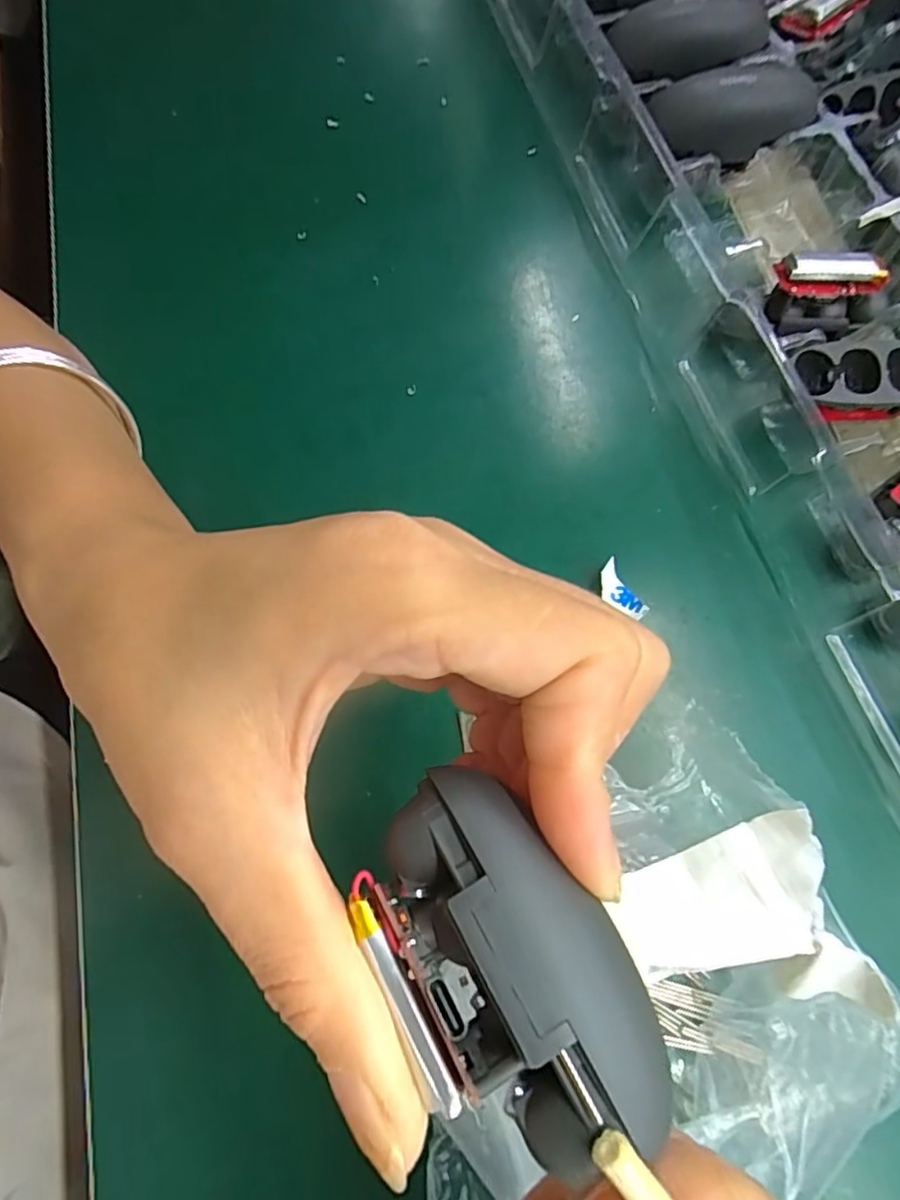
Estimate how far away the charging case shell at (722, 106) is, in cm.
24.6
